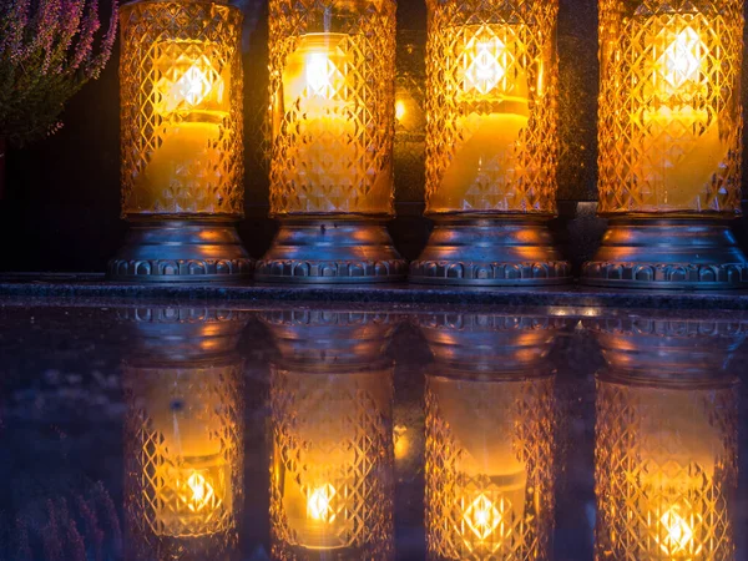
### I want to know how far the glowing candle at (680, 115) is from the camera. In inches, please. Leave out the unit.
39

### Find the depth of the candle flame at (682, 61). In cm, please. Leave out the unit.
98

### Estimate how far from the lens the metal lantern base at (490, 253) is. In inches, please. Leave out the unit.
39

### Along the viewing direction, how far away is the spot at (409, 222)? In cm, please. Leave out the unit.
115

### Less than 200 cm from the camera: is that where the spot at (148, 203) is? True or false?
True

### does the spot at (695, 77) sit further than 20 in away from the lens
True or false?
True

